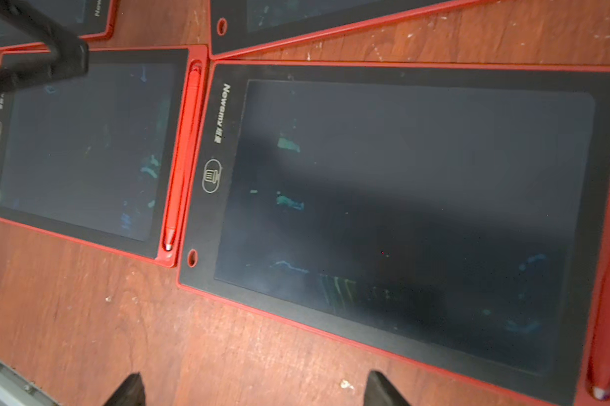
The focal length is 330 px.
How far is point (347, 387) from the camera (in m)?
0.18
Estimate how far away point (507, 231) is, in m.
0.16
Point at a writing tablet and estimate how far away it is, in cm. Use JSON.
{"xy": [403, 198], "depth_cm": 17.4}
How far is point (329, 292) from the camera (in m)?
0.18
